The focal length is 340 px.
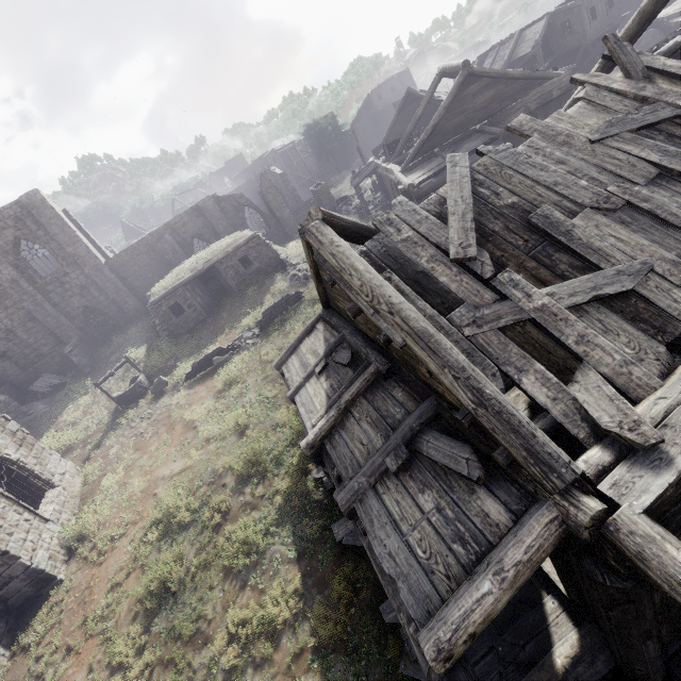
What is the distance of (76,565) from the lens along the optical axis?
1134 cm

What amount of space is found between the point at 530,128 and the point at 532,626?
8.28m

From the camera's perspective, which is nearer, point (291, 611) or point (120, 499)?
point (291, 611)

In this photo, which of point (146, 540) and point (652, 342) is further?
point (146, 540)

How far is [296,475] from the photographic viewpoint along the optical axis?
1065 centimetres

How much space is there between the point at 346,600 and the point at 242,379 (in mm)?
10965

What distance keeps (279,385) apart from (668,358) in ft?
42.6

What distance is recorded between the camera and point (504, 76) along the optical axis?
52.7ft

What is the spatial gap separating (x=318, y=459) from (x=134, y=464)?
11654 mm

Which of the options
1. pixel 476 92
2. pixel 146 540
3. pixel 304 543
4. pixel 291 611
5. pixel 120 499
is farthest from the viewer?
pixel 476 92

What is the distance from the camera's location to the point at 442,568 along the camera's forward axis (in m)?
4.10

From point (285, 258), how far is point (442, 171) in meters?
11.1

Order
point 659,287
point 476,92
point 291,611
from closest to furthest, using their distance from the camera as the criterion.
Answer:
point 659,287
point 291,611
point 476,92

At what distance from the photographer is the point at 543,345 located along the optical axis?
443cm

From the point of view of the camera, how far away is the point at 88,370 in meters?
23.9

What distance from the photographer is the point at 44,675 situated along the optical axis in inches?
342

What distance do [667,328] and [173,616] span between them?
1176cm

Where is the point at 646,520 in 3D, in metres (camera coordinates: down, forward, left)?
(1.66, 3.13, -2.81)

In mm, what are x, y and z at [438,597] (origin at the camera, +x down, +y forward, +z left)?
(2945, 3902, -1128)

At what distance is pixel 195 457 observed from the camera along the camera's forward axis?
13547 millimetres

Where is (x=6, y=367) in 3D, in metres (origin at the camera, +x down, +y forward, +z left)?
(2.00, 25.08, 24.57)

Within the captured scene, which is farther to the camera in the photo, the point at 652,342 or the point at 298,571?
the point at 298,571

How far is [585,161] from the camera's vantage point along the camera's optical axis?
5527 mm
